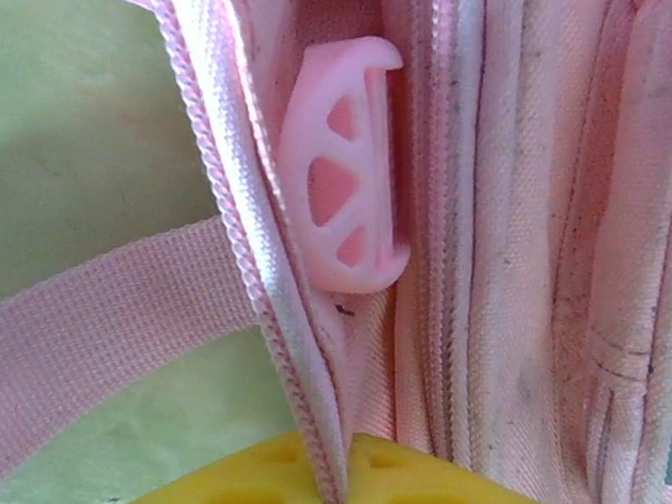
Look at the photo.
d(the pink plastic buckle at (343, 175), the pink strap at (24, 378)) - 57 millimeters
d(the point at (153, 343), the point at (274, 168)) - 43 millimeters
d(the point at (127, 144), the point at (461, 197)) - 62 millimeters
d(the point at (24, 306), the point at (417, 60)) - 69 millimeters
depth excess of the point at (161, 417) over the pink plastic buckle at (343, 175) - 38 millimeters
the point at (127, 144) or the pink strap at (24, 378) farther away - the point at (127, 144)
greater camera distance (the point at (461, 197), the point at (274, 168)) - the point at (461, 197)
